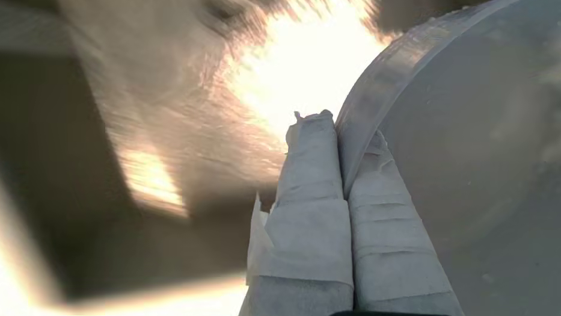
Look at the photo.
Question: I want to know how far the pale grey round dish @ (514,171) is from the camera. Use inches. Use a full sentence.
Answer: In this image, the depth of the pale grey round dish @ (514,171) is roughly 6.6 in.

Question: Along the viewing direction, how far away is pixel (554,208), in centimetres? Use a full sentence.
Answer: Pixel (554,208) lies at roughly 16.4 cm from the camera.

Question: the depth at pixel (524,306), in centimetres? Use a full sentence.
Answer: From the viewpoint of this photo, pixel (524,306) is 15.8 cm away.

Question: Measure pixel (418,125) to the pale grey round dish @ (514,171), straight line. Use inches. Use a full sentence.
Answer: Pixel (418,125) and the pale grey round dish @ (514,171) sit about 2.1 in from each other.

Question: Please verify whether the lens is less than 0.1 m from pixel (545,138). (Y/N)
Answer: N.

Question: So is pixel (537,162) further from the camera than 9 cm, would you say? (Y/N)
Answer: Y.

